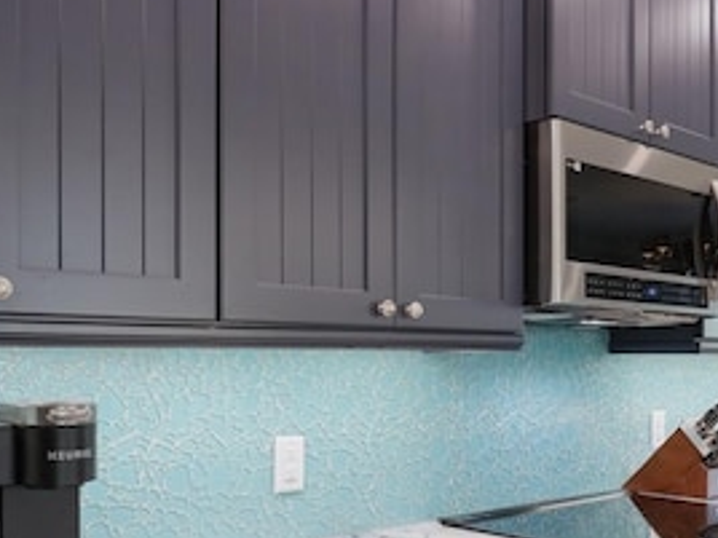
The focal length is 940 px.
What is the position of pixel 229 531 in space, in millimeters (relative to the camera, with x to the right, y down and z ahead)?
(-265, 547, 1958)

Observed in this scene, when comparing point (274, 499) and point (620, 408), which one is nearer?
point (274, 499)

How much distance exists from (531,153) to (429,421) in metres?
0.71

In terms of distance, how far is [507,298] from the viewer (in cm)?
211

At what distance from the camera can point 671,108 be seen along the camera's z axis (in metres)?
2.53

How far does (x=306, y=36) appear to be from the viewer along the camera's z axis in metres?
1.79

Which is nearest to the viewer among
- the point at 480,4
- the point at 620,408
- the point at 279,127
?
the point at 279,127

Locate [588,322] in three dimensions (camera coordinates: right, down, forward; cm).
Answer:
(65, 15, 262)

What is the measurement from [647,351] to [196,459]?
5.05 ft

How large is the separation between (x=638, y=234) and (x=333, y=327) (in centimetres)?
97

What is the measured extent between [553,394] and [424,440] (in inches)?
21.0

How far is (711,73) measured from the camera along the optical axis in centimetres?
269

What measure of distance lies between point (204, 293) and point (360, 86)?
54 centimetres

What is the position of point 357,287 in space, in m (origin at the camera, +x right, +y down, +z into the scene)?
(0.00, 0.04, 1.83)

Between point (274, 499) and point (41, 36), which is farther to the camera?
point (274, 499)

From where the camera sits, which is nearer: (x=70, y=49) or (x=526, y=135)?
(x=70, y=49)

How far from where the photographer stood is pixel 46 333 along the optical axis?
1.46m

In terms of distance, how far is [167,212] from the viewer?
1.58 m

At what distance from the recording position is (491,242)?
210cm

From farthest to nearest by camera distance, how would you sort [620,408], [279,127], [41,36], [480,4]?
[620,408] > [480,4] > [279,127] > [41,36]

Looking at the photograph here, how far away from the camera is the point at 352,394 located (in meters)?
2.19

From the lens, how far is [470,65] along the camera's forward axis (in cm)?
209

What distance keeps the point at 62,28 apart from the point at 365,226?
2.09ft
